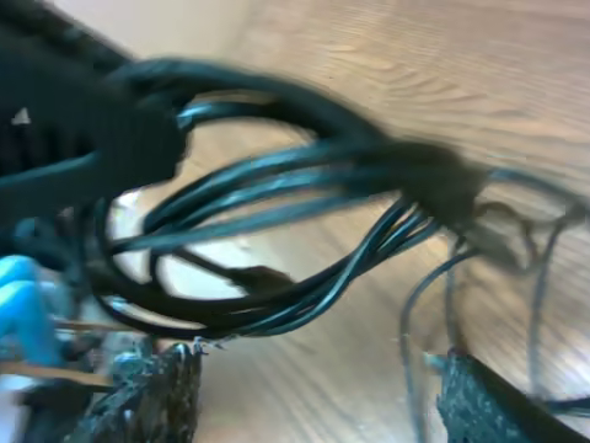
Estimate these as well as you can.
Operator: I'd like the distance from the camera to the spot at column 519, row 225. [cm]
Robot: 28.5 cm
Operator: Work out how far the spot at column 57, row 31 is from the camera's viewpoint. [cm]
Robot: 7.2 cm
Operator: Which one is closer to the lens, the spot at column 62, row 185 or the spot at column 504, row 297, in this image?
Robot: The spot at column 62, row 185
